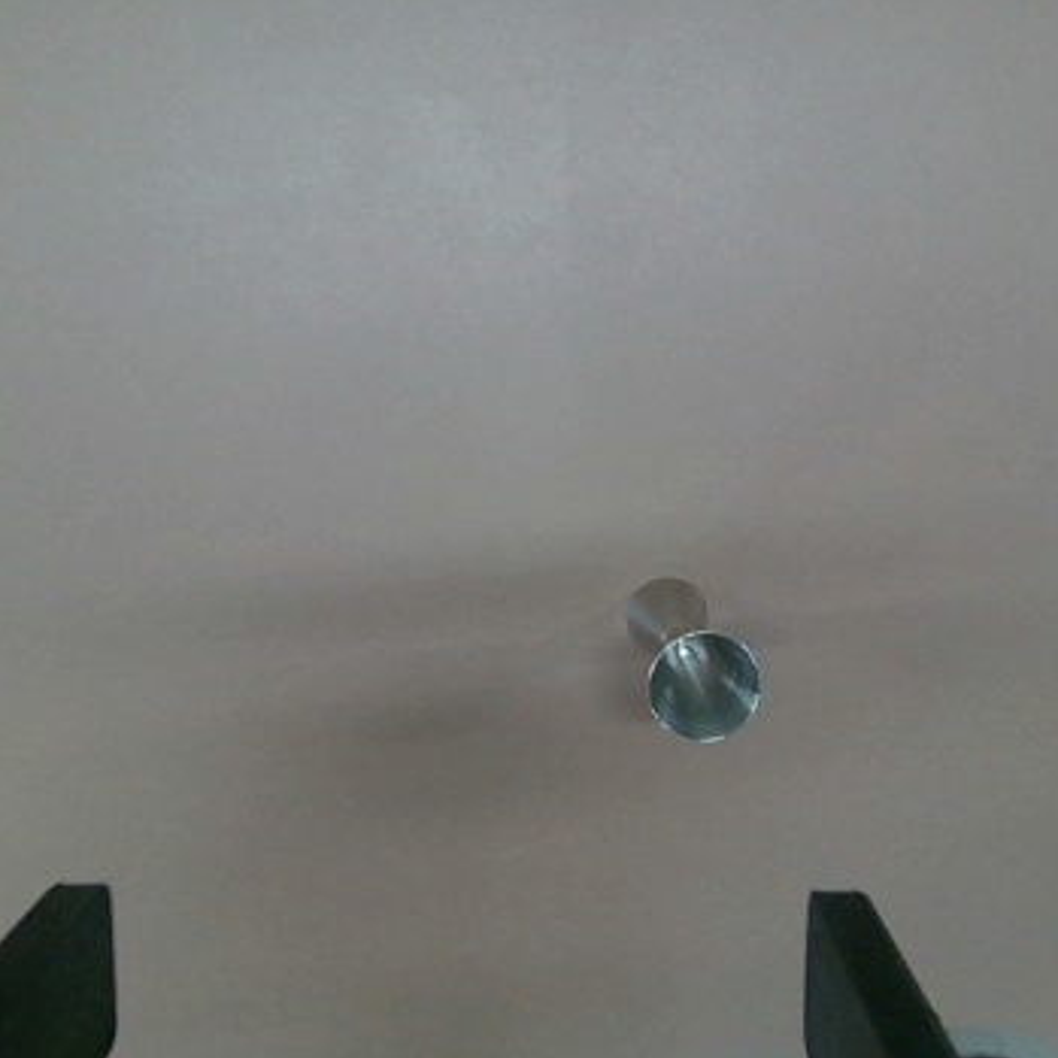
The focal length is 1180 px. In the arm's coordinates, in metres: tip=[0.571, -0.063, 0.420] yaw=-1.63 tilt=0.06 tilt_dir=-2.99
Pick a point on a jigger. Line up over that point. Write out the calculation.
Jigger: at (701, 680)
Spot straight below the gripper: (511, 466)
Offset right in the picture ≈ 0.080 m
Offset up in the picture ≈ -0.077 m
Picture right, in the arm's axes = (cos(yaw), sin(yaw)) = (cos(-1.63), sin(-1.63)) = (-0.059, -0.998)
Picture up, in the arm's axes = (-sin(yaw), cos(yaw)) = (0.998, -0.059)
Move = offset right × picture right + offset up × picture up = 0.080 × (-0.059, -0.998) + (-0.077) × (0.998, -0.059) = (-0.082, -0.075) m
Target = tip + move = (0.571, -0.063) + (-0.082, -0.075) = (0.489, -0.138) m
Length of the move = √((-0.082)² + (-0.075)²) = 0.111 m
Lined up before moving (within 0.02 m)? 0.111 ≥ 0.02, so no
